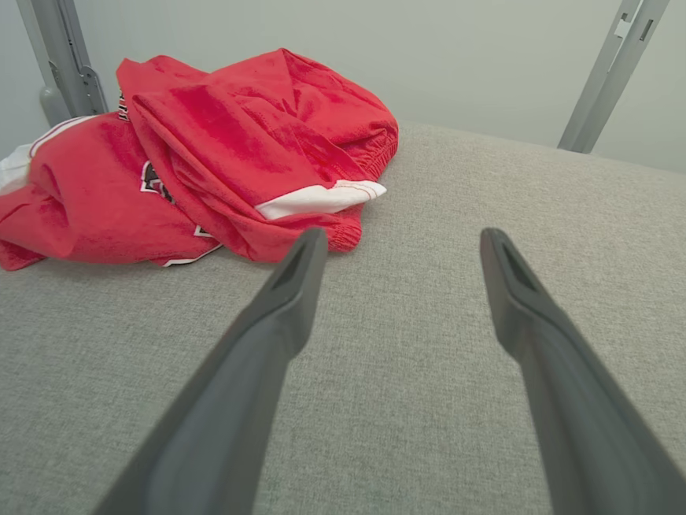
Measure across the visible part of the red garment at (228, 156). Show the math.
True size: about 25.8 cm
Opposite edges: (30, 163), (395, 151)
Size in the image = sqrt((395 - 30)^2 + (163 - 151)^2) = 365 px
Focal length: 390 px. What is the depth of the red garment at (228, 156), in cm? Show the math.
Depth = focal length * true size / size in the image = 390 * 25.8 / 365 = 27.6 cm
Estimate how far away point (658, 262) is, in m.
0.309
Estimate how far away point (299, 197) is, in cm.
24.4
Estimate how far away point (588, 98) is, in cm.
72.9
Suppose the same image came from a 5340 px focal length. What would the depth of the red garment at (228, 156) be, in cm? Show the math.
Depth = focal length * true size / size in the image = 5340 * 25.8 / 365 = 377.5 cm
